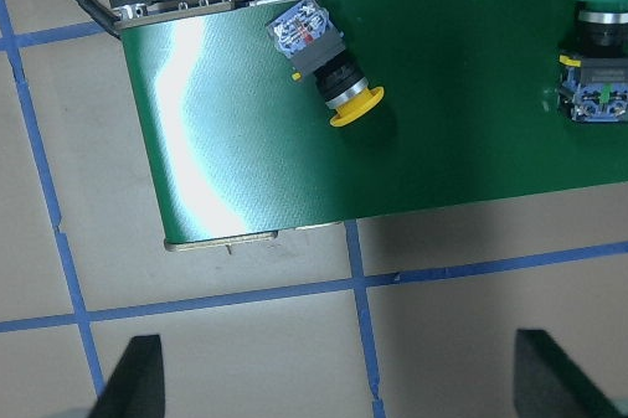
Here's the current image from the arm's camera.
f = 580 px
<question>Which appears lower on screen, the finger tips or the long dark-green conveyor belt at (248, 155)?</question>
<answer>the finger tips</answer>
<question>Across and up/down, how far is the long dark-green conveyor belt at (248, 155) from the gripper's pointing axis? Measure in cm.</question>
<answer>left: 4.1 centimetres and up: 2.1 centimetres</answer>
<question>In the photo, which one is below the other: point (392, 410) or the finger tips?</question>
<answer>point (392, 410)</answer>
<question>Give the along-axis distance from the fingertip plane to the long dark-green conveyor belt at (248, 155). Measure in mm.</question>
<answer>225 millimetres</answer>
